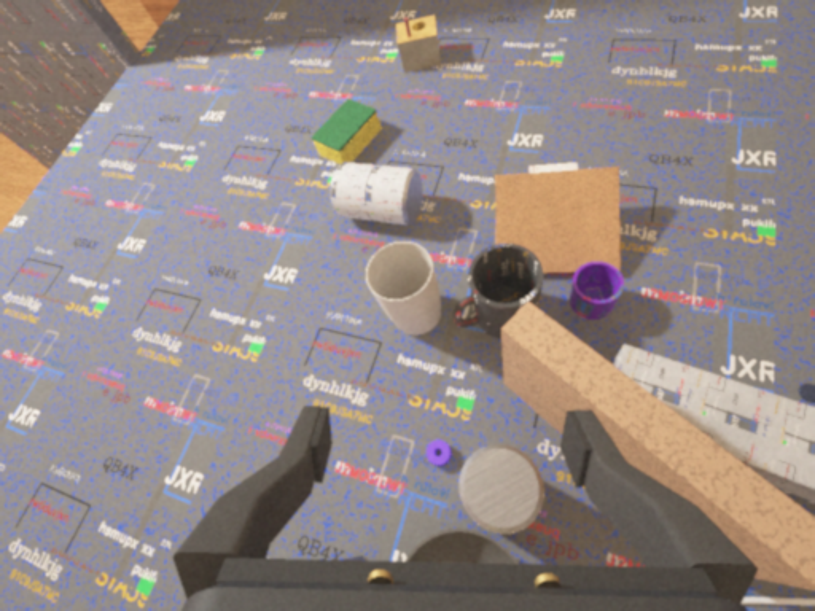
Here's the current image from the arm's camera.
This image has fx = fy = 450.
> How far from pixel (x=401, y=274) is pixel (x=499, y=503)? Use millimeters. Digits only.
288
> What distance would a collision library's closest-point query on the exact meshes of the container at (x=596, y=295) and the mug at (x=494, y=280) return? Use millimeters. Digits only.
36
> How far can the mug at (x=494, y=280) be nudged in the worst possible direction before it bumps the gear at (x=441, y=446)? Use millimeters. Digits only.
126
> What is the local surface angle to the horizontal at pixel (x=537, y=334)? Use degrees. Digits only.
0
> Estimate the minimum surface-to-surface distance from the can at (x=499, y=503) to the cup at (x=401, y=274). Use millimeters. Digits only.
164
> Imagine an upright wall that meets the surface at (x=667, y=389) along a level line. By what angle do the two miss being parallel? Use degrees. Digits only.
90
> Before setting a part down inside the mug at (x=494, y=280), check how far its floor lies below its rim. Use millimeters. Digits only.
89
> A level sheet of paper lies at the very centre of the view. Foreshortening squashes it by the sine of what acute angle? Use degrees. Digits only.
61
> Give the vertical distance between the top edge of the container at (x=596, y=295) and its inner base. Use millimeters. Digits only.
40
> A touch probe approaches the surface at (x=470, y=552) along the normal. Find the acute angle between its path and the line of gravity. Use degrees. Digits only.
43
